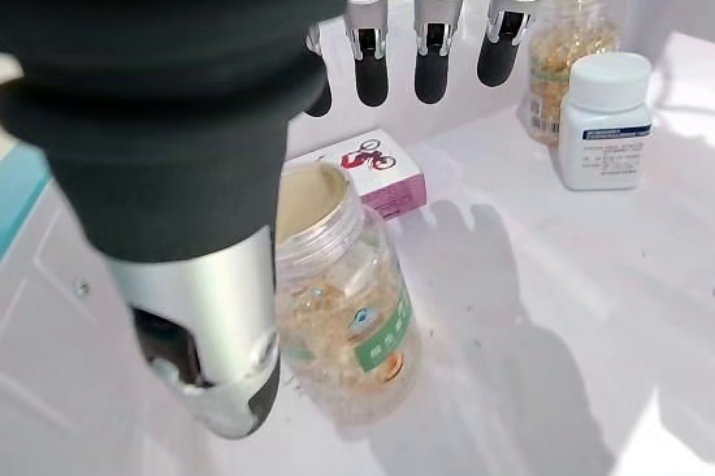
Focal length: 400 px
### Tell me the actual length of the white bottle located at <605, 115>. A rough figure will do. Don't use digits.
Eight centimetres

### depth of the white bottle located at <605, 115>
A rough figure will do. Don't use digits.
Twenty-one centimetres

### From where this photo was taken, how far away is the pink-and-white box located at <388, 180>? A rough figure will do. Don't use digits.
Twenty-four centimetres

